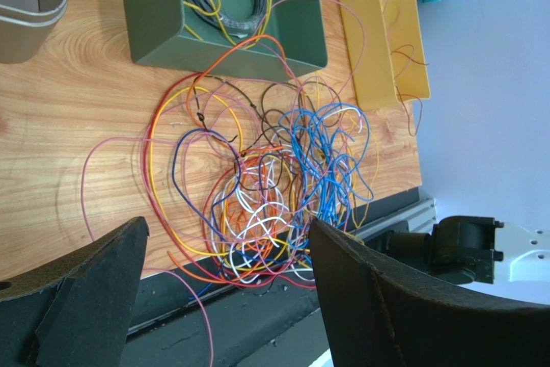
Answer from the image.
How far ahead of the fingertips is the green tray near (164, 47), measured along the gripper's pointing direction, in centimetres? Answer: ~13.9 cm.
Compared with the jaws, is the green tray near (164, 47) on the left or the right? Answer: Left.
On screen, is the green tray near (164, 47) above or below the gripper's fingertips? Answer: Above.
